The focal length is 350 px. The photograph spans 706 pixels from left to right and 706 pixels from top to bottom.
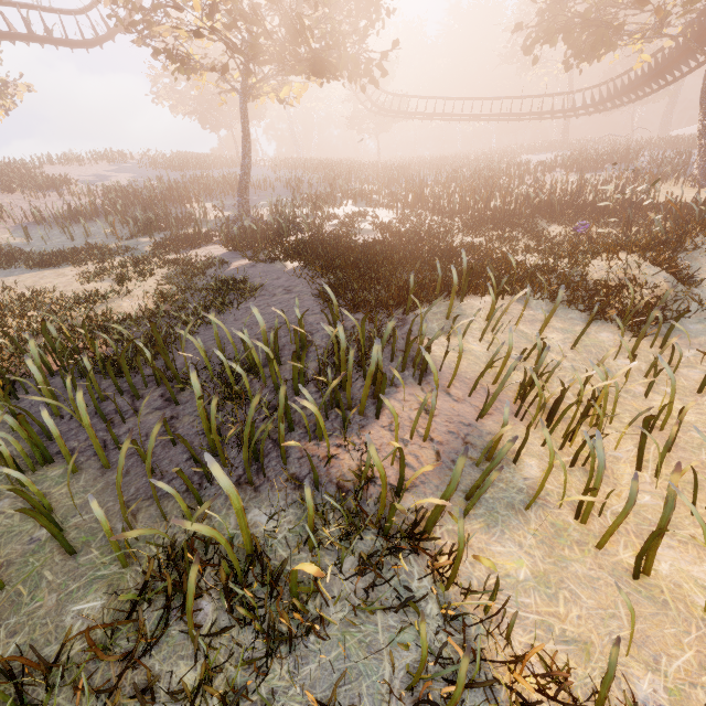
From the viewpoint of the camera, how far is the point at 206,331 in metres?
7.58

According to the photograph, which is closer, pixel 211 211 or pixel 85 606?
pixel 85 606

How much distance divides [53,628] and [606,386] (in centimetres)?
637

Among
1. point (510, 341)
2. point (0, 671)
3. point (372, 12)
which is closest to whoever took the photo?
point (0, 671)

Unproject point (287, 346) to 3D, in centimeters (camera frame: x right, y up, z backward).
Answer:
(-122, 11, -659)

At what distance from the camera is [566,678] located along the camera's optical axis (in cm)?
236

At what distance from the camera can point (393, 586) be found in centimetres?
267

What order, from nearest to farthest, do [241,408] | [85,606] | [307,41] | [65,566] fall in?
[85,606] < [65,566] < [241,408] < [307,41]

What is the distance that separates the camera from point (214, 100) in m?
39.0

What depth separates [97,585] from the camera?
9.50 feet

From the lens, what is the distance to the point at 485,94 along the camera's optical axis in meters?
74.4

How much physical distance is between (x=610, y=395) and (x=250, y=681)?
6.48 m

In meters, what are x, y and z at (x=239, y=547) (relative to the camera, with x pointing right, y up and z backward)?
(-1.00, -1.71, -3.11)

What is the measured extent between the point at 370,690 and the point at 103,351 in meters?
6.79

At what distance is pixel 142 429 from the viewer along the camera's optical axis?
15.5 feet

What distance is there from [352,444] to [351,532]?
992 mm

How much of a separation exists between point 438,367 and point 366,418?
6.53 feet

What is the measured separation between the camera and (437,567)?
279 centimetres

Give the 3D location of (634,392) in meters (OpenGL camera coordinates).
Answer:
(4.87, -0.68, -6.11)

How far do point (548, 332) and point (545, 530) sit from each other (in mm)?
5096

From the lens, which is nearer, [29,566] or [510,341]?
[29,566]

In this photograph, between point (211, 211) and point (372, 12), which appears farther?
point (211, 211)

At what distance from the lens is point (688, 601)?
9.53ft
